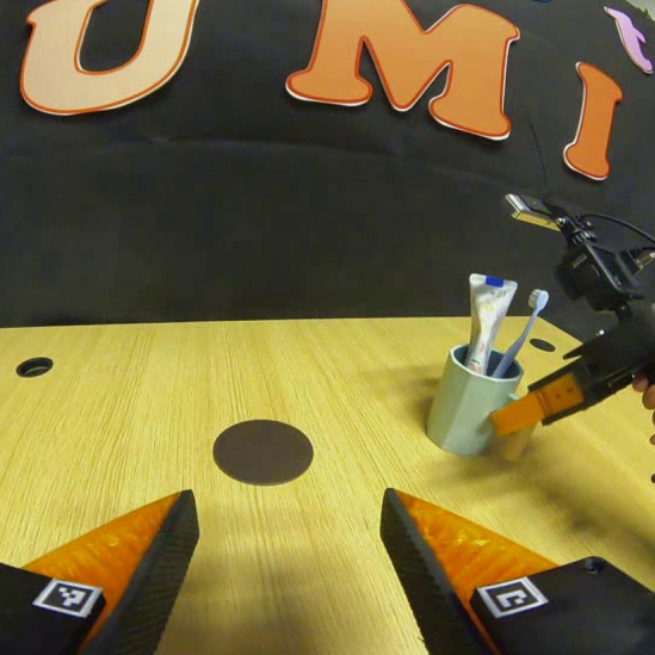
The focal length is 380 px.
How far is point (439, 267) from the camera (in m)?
0.66
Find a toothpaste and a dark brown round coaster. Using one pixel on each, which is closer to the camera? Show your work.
Toothpaste: at (494, 290), depth: about 33.1 cm
Dark brown round coaster: at (260, 445), depth: about 36.8 cm
Compare the depths: 33.1 < 36.8
Answer: toothpaste
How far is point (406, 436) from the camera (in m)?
0.40
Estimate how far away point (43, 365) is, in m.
0.47
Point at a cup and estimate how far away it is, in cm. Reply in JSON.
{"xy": [473, 394], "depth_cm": 33.9}
